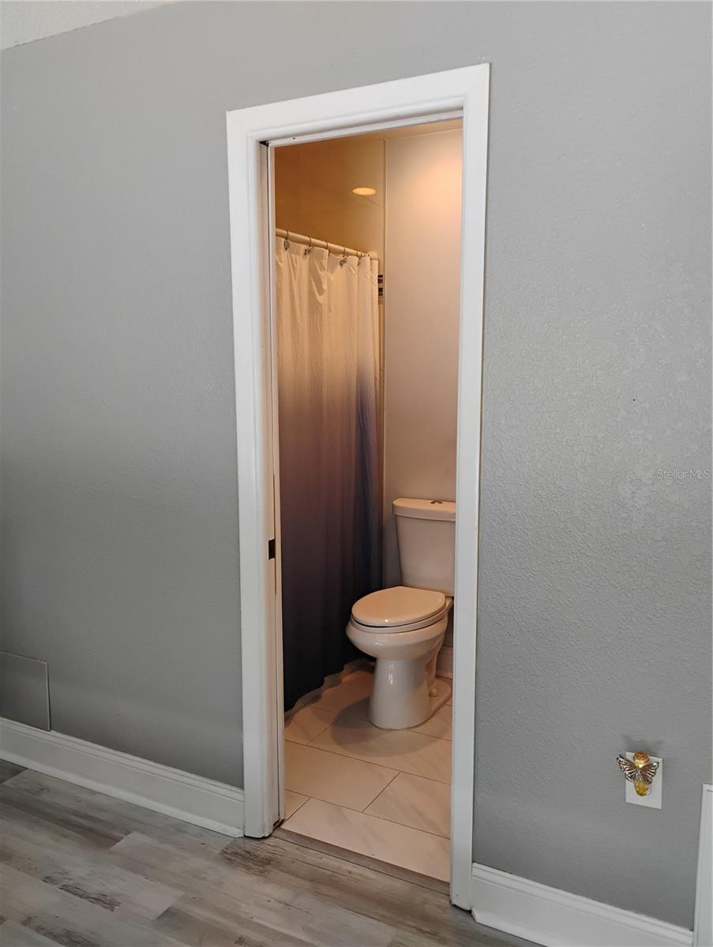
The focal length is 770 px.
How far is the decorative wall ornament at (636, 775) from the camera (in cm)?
176.5
